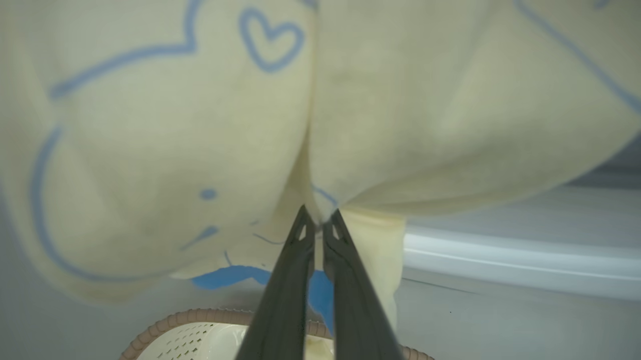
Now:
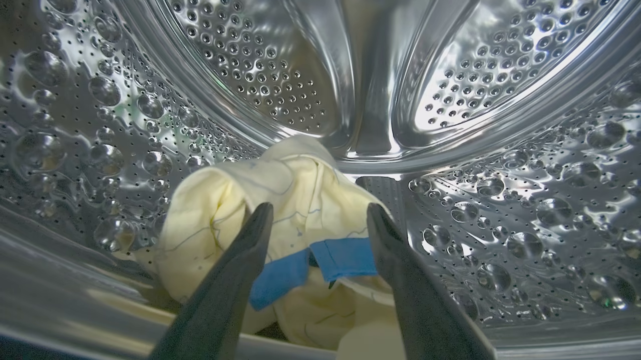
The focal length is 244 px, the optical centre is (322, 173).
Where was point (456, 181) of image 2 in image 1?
out of view
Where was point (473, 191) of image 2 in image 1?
out of view
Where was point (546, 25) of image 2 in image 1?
out of view
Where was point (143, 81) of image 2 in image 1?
out of view
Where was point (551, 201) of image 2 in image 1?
out of view
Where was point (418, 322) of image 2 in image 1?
on the gripper
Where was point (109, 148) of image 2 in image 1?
out of view
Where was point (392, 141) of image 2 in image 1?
out of view
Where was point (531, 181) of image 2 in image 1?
out of view
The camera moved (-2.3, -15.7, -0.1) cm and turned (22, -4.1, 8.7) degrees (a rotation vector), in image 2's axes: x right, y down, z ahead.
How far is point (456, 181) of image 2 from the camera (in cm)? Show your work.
Match in image 1: out of view, so can't triangulate
Depth: about 28.9 cm
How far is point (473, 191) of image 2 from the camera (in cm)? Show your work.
Match in image 1: out of view, so can't triangulate
Depth: about 26.9 cm
